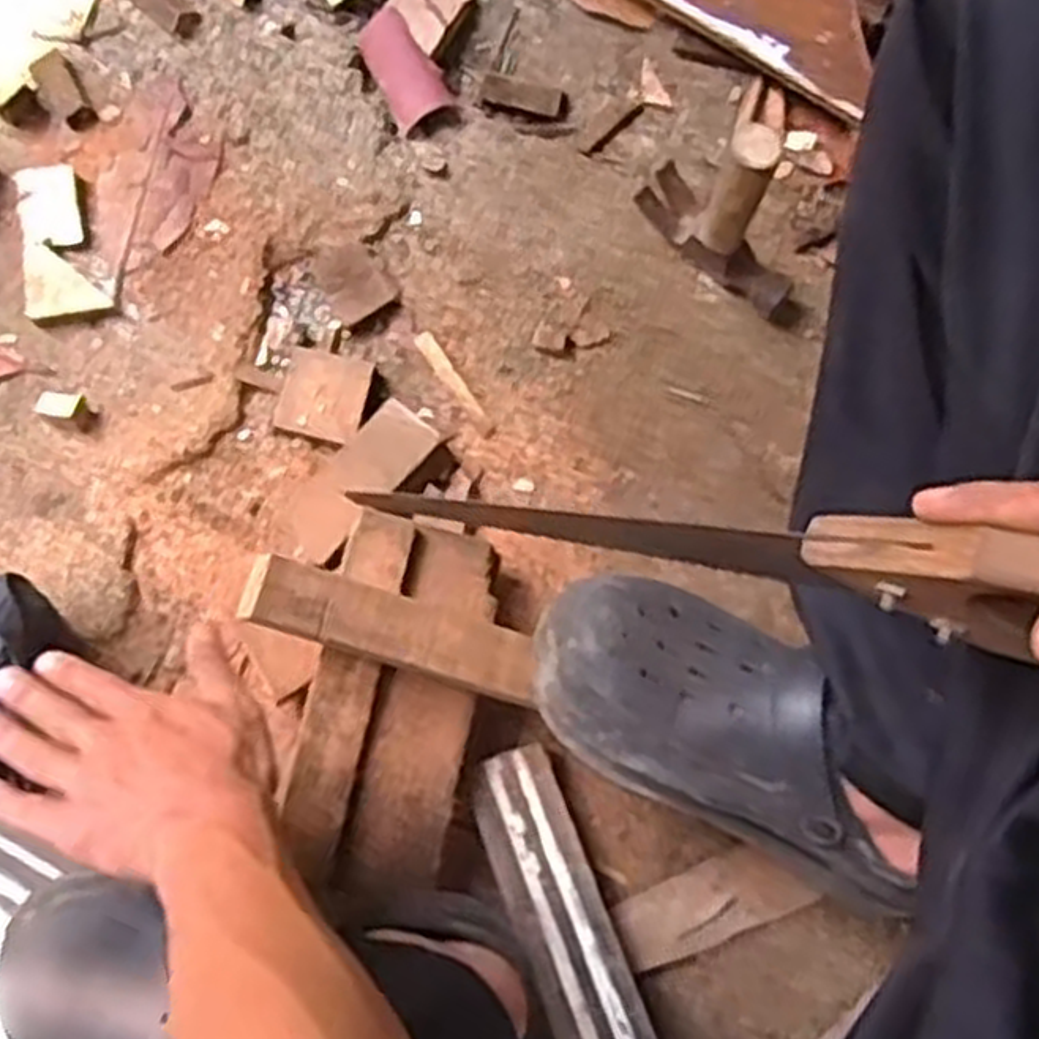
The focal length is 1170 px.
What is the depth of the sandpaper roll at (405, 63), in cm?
87.9
